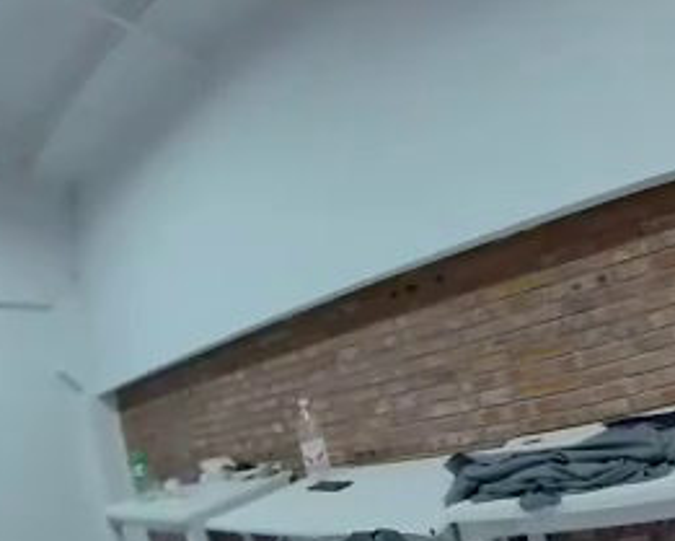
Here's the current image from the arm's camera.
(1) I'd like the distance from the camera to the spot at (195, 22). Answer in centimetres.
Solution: 203.0
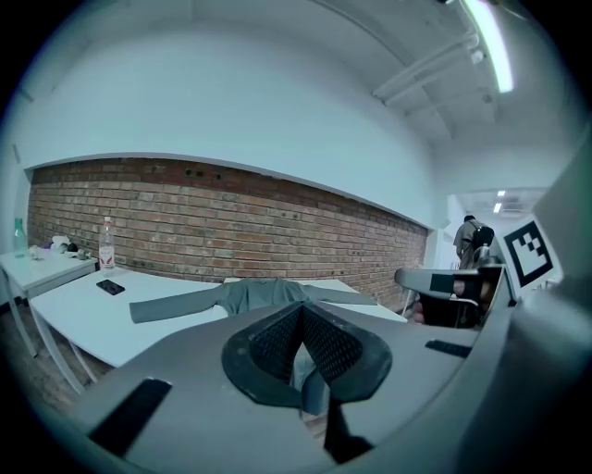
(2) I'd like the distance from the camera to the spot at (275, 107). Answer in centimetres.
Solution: 70.7
